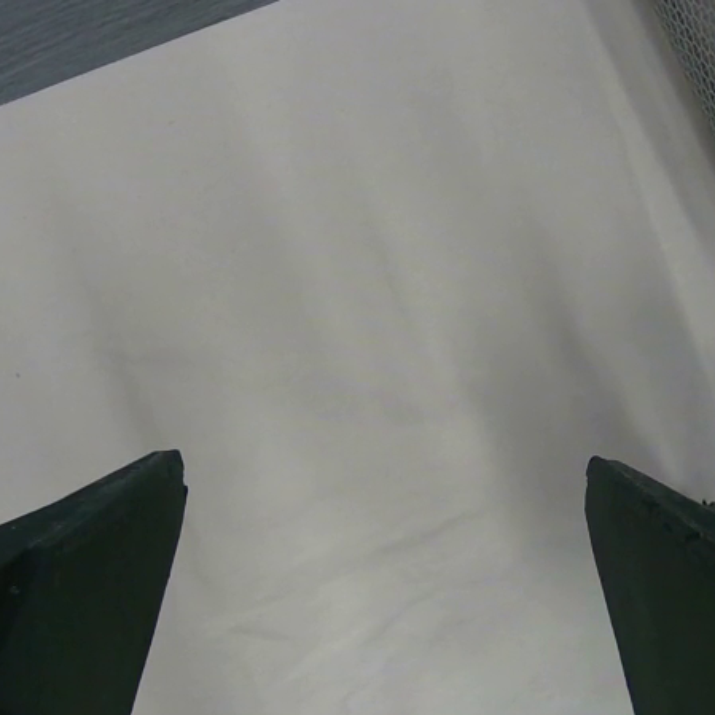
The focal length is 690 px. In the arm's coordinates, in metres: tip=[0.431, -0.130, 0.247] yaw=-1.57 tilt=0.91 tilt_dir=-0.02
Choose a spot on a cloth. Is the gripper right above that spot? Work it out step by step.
Cloth: at (346, 253)
Going straight down, the gripper lands at: (374, 434)
Error right in the image ≈ -0.016 m
Error up in the image ≈ 0.097 m
Image right, in the arm's axes = (cos(yaw), sin(yaw)) = (cos(-1.57), sin(-1.57)) = (0.001, -1.000)
Image up, in the arm's axes = (-sin(yaw), cos(yaw)) = (1.000, 0.001)
Move = error right × image right + error up × image up = -0.016 × (0.001, -1.000) + 0.097 × (1.000, 0.001) = (0.097, 0.016) m
Goal = tip + move = (0.431, -0.130) + (0.097, 0.016) = (0.528, -0.114) m
Length of the move = √(0.097² + 0.016²) = 0.098 m
Lined up (within 0.02 m)? 0.098 ≥ 0.02, so no
